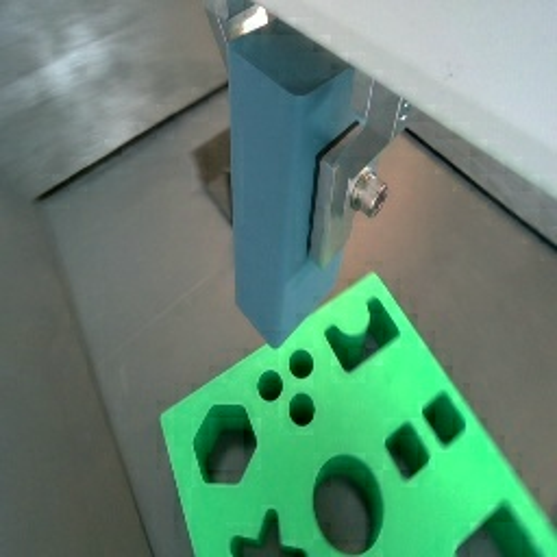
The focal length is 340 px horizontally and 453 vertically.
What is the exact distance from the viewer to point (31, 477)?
0.263 metres

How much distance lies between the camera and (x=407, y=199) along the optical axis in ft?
1.500

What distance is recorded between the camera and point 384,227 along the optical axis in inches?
17.23

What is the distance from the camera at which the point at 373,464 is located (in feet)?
0.866

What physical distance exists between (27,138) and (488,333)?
626mm

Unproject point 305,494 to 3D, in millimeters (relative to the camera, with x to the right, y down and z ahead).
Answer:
(26, 122, 258)

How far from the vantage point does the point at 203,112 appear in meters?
0.575

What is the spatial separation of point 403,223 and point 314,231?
34.9 centimetres

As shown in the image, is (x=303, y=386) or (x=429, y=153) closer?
(x=303, y=386)

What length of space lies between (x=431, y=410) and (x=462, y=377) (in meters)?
0.063

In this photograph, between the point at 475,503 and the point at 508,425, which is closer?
the point at 475,503

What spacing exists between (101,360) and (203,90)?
37.7cm

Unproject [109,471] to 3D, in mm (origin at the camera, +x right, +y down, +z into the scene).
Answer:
(-147, 130, 307)

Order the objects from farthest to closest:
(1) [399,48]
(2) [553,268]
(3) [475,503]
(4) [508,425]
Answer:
(2) [553,268], (4) [508,425], (3) [475,503], (1) [399,48]

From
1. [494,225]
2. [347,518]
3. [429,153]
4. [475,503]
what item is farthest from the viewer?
[429,153]

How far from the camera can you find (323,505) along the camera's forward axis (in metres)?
0.296

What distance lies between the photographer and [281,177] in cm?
11.0

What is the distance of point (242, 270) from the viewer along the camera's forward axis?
154mm

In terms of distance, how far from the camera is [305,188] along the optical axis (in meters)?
0.115

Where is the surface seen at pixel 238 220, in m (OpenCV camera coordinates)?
(-0.014, -0.018, 0.138)

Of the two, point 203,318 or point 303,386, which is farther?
point 203,318

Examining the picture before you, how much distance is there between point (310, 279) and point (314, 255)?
0.067 feet

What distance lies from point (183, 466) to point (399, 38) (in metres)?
0.271
